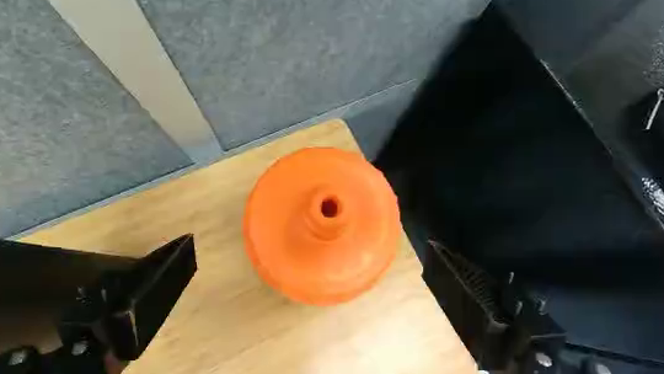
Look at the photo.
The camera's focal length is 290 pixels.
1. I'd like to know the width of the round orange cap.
0.067 metres.
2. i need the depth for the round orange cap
0.108 metres.
